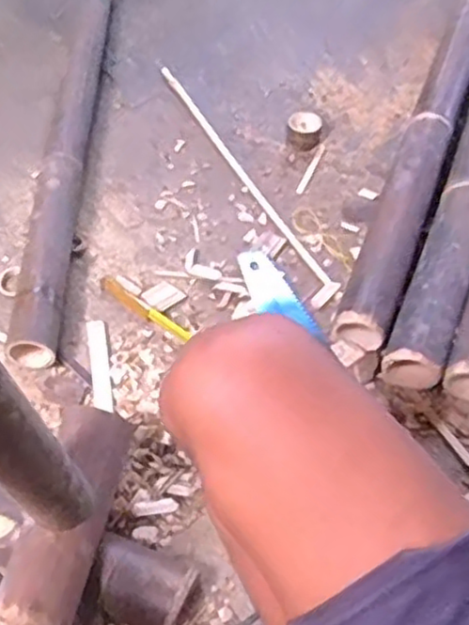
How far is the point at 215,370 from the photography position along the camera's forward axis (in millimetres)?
403

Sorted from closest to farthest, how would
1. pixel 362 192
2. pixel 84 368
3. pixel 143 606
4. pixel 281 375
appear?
pixel 281 375
pixel 143 606
pixel 84 368
pixel 362 192

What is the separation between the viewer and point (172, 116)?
47.70 inches

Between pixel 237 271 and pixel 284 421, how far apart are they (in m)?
0.617

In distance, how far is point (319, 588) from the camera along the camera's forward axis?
1.335 ft

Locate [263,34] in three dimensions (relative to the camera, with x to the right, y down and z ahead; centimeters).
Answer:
(4.5, -50.4, 135.8)

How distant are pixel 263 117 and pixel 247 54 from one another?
0.184 meters

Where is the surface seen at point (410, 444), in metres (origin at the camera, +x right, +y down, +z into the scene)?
(0.108, 0.083, 0.440)

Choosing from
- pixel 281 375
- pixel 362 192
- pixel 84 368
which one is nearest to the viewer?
pixel 281 375

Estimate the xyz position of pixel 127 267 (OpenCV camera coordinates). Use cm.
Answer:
(-15.8, -6.4, 101.0)

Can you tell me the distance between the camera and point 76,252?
3.325 feet

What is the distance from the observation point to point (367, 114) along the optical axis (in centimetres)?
121.7

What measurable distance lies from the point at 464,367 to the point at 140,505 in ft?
1.338

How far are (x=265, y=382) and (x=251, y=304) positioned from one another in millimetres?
554

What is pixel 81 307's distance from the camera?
952 mm

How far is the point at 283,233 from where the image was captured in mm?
1060

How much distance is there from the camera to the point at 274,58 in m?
1.316

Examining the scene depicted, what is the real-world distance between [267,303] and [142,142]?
1.313 ft

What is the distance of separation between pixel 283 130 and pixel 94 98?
0.321 m

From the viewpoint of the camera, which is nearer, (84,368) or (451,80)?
(84,368)

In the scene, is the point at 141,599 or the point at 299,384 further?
the point at 141,599

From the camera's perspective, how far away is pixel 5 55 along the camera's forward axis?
4.210 feet

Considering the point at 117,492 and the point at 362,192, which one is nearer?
the point at 117,492
